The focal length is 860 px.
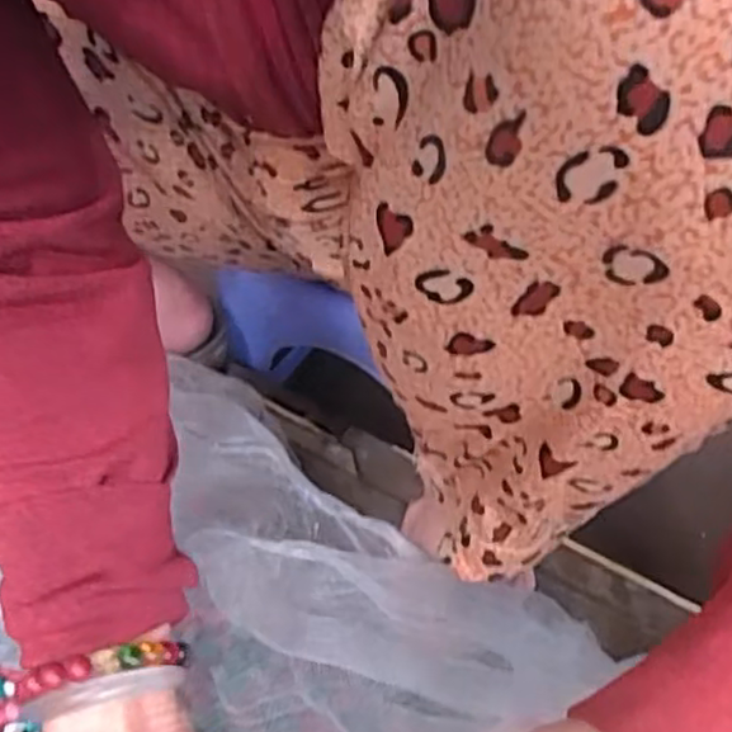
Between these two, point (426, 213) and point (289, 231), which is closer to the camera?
point (426, 213)

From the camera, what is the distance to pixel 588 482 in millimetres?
246

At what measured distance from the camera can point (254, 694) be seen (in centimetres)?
36.1

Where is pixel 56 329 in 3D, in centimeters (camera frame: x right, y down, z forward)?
(-11.9, -1.2, 33.7)

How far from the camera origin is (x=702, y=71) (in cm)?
12.8

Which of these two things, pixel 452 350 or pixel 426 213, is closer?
pixel 426 213

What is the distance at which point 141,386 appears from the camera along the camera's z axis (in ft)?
1.158

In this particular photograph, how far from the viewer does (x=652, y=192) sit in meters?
0.144

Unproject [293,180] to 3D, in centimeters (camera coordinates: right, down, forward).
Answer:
(-3.5, -8.5, 43.3)

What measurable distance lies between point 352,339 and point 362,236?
1.216 ft

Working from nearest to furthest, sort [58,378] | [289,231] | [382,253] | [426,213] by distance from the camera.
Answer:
[426,213]
[382,253]
[58,378]
[289,231]

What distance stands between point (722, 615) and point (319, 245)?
0.290 metres

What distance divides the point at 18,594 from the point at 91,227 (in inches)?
5.68

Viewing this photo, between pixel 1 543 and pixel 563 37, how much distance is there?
279 millimetres

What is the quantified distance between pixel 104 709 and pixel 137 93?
28.6cm

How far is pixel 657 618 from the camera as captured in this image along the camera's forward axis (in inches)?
19.08

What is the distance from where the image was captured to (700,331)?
6.82 inches

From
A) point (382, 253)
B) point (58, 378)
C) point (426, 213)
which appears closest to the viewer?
point (426, 213)

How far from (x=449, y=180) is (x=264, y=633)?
0.267m

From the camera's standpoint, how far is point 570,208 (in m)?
0.153

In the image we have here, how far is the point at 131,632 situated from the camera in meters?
0.324

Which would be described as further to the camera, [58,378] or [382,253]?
[58,378]

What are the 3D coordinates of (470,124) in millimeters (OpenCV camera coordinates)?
(17, -39, 153)
